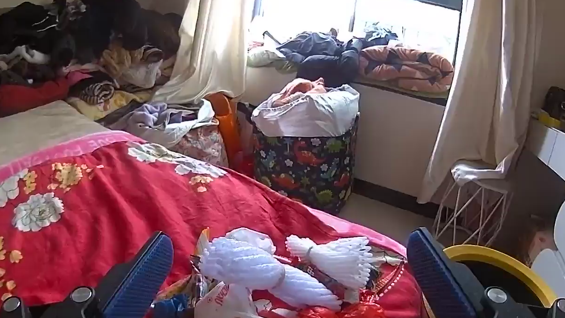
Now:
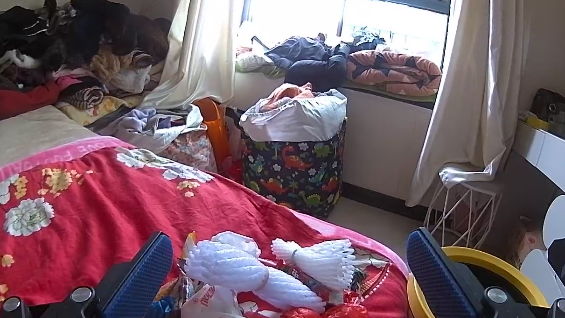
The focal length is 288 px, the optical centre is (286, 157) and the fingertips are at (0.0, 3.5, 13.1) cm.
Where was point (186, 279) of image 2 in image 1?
[199, 277]
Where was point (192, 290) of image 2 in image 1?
[206, 288]
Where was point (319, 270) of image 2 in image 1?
[336, 268]
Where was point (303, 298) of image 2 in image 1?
[319, 296]
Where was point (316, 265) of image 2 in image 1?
[332, 262]
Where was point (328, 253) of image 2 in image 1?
[344, 251]
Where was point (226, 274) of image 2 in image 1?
[242, 272]
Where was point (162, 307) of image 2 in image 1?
[174, 305]
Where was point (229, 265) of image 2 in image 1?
[246, 263]
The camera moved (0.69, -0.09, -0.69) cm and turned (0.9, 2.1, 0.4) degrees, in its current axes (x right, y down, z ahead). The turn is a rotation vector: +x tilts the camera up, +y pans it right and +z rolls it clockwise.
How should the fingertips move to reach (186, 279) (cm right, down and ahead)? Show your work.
Same point in image 1: (199, 277)
Lens distortion: too large to triangulate
Depth ~ 25.2 cm
Right of the camera ~ -9.8 cm
Down from the camera ~ 12.0 cm
Offset = (right, down, depth) - fingertips = (-9.8, 12.0, 25.2) - (0.0, 3.5, 13.1) = (-9.8, 8.5, 12.1) cm
If I closed now, would that point be between the fingertips? no
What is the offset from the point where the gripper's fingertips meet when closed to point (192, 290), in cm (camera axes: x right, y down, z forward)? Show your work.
Same point in image 1: (206, 288)
Lens distortion: too large to triangulate
Depth ~ 24.5 cm
Right of the camera ~ -9.0 cm
Down from the camera ~ 12.8 cm
Offset = (right, down, depth) - fingertips = (-9.0, 12.8, 24.5) - (0.0, 3.5, 13.1) = (-9.0, 9.3, 11.4) cm
If I closed now, would that point be between the fingertips? no
